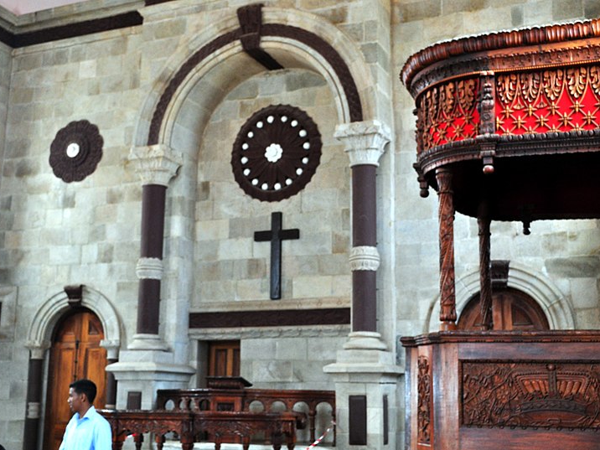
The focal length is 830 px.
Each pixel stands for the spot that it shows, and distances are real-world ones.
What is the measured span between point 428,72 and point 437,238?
4.65 m

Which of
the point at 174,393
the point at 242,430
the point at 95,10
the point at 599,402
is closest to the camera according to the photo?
the point at 599,402

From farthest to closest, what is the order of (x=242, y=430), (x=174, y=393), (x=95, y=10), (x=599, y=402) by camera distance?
(x=95, y=10), (x=174, y=393), (x=242, y=430), (x=599, y=402)

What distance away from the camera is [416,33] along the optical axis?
10367mm

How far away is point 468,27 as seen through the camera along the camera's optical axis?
1006 centimetres

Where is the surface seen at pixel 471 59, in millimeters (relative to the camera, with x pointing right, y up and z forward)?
(1073, 1039, 5195)

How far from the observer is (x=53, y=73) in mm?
12683

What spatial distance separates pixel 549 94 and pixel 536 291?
4568 millimetres

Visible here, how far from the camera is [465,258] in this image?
968cm

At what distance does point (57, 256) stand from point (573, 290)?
281 inches

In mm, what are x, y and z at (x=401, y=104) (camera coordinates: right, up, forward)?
(1264, 1499, 10315)

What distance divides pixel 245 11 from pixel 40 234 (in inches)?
176

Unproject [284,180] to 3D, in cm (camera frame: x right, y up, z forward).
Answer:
(-21, 59, 1107)

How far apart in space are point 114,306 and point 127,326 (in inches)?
14.5

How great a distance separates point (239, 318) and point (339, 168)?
2.37 metres

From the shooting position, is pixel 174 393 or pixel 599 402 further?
pixel 174 393

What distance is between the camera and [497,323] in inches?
377

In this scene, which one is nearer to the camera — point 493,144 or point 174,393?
point 493,144

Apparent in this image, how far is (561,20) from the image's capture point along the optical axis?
975cm

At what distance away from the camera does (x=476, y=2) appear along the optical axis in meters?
10.1

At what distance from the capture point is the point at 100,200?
1190 cm

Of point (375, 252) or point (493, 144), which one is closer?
point (493, 144)

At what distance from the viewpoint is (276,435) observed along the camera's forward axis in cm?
844
